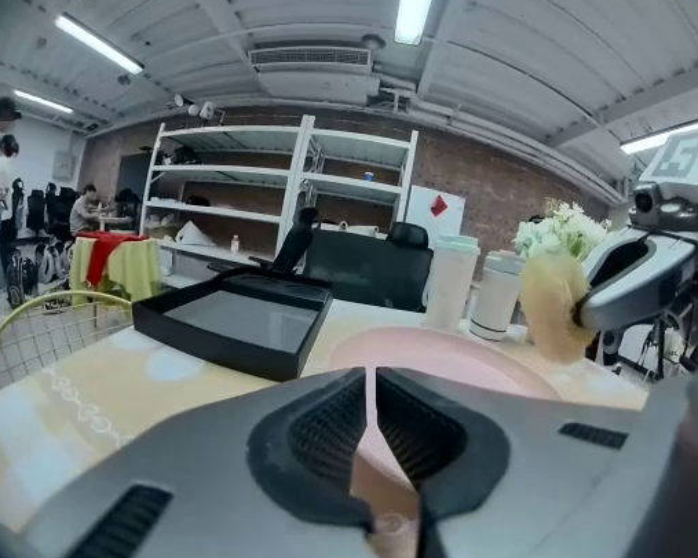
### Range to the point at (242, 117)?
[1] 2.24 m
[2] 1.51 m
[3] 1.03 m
[1]

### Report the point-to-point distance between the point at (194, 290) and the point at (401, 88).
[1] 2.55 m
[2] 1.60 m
[1]

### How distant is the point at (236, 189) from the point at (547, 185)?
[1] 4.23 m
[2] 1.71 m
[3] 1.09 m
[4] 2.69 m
[1]

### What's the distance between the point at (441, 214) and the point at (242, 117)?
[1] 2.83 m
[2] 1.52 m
[1]

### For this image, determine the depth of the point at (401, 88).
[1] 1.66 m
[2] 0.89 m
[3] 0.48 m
[1]

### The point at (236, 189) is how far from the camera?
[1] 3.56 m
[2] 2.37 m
[2]

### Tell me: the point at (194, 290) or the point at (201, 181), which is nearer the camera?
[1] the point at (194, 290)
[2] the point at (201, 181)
[1]

